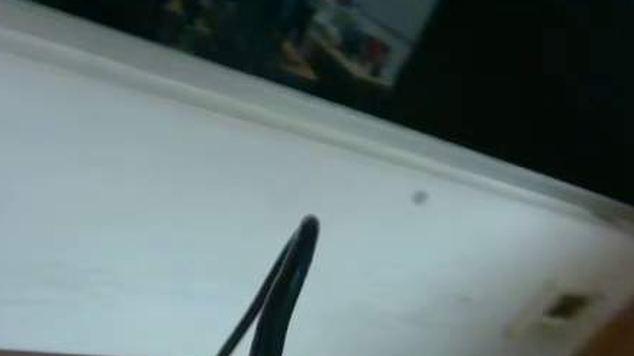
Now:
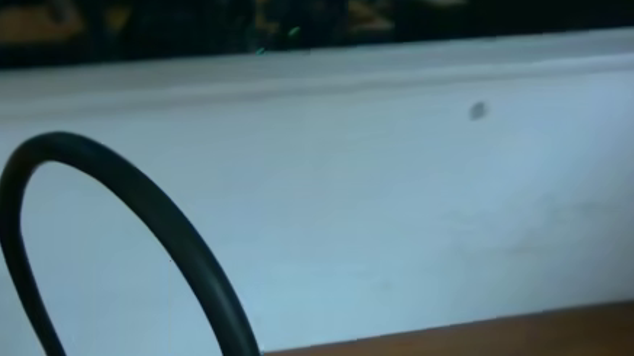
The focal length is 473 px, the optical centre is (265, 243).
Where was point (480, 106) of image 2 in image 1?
[423, 195]
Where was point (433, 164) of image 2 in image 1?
[369, 230]
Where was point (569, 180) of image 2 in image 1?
[459, 274]
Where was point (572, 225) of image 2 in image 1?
[447, 311]
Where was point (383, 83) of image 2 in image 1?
[359, 148]
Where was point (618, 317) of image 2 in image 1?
out of view
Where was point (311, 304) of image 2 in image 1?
[219, 323]
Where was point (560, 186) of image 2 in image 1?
[452, 277]
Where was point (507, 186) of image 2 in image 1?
[415, 265]
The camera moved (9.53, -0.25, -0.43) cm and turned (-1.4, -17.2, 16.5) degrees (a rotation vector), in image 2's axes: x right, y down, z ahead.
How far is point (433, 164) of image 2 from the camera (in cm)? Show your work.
Same point in image 1: (369, 230)
Lens distortion: small
Corrected for the turn = (369, 230) rotated by (1.4, 17.2, -16.5) degrees = (521, 162)
Parallax in x = 521 - 433 = 88 px
Pixels from centre = 521 - 265 = 256 px
Depth = (focal length · move right - pixels from centre · move ahead) / parallax = (473 · 9.53 - 256 · (-0.43)) / 88 = (4507.69 - (-110.08)) / 88 = 4617.77 / 88 = 52.5 cm
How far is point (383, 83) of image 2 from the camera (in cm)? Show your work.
Same point in image 1: (359, 148)
Lens distortion: small
Corrected for the turn = (359, 148) rotated by (1.4, 17.2, -16.5) degrees = (482, 78)
Parallax in x = 482 - 383 = 99 px
Pixels from centre = 482 - 265 = 217 px
Depth = (focal length · move right - pixels from centre · move ahead) / parallax = (473 · 9.53 - 217 · (-0.43)) / 99 = (4507.69 - (-93.31)) / 99 = 4601 / 99 = 46.5 cm
